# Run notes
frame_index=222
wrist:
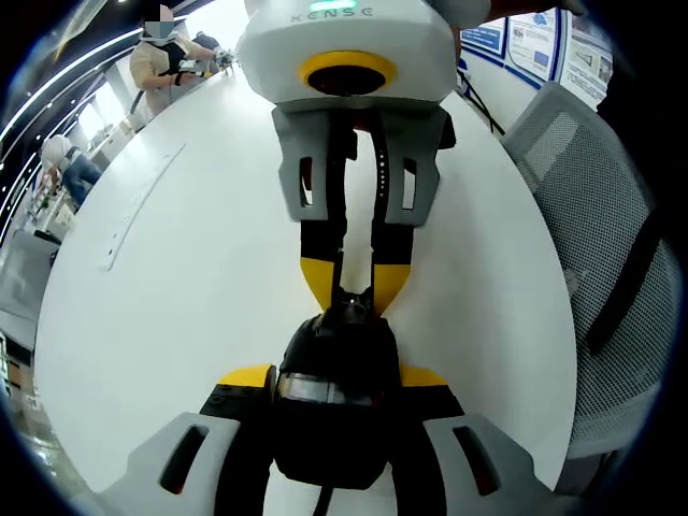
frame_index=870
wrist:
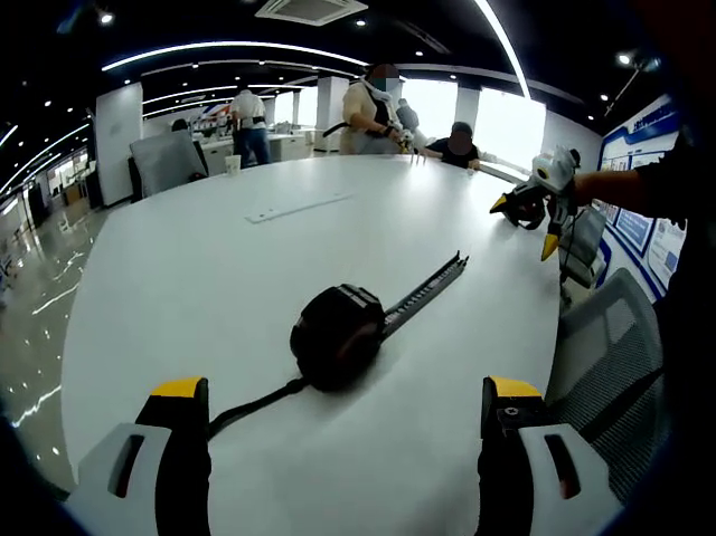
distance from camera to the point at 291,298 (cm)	30.5
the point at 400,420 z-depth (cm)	18.4
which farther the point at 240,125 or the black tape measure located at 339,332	point at 240,125
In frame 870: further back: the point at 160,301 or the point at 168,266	point at 168,266
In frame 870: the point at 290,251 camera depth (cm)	39.5
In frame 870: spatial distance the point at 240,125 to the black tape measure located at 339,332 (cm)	306.9
